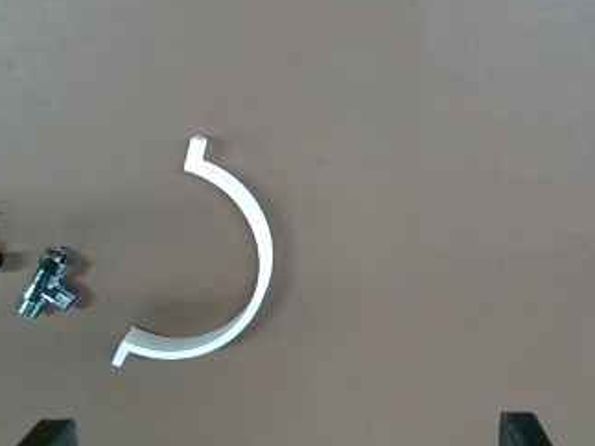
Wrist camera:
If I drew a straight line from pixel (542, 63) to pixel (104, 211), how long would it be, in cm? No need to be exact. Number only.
36
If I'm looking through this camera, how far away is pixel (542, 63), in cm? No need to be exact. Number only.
52
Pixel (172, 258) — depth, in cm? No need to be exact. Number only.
58
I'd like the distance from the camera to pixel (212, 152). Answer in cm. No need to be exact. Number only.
56
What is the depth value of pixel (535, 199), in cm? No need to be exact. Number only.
54
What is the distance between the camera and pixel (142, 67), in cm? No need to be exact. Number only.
55
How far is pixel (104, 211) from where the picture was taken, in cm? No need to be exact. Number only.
58
